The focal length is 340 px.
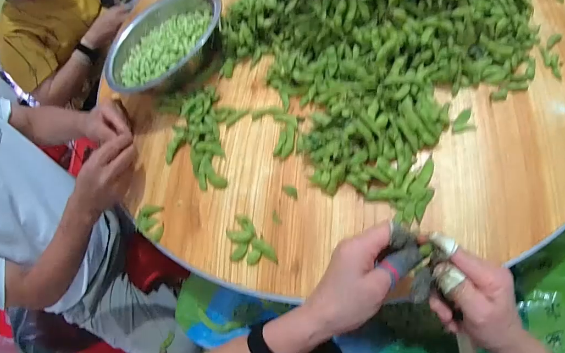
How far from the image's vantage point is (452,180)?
37.9 cm

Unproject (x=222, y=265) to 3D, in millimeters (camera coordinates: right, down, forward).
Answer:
(-82, 114, 428)

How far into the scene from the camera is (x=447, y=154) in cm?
39.0

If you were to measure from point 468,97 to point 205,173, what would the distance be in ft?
1.27

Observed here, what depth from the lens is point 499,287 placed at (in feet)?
0.79

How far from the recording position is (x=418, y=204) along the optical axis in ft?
1.23

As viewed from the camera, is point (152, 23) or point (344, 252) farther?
point (152, 23)

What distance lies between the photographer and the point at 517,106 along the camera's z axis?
0.38 m

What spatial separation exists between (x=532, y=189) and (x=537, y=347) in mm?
210

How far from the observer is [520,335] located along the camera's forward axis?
224mm

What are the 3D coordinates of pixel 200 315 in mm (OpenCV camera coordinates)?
(-151, 231, 535)

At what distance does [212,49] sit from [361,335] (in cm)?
51.2

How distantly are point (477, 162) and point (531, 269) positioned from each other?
242mm

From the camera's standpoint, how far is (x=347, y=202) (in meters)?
0.41

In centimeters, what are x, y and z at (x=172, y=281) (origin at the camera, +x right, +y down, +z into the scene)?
(-32.8, 29.1, 90.4)

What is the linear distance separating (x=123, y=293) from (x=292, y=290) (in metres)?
0.54

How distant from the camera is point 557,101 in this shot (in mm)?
362

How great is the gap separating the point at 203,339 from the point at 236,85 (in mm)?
421

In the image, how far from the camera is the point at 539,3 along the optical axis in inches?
16.96
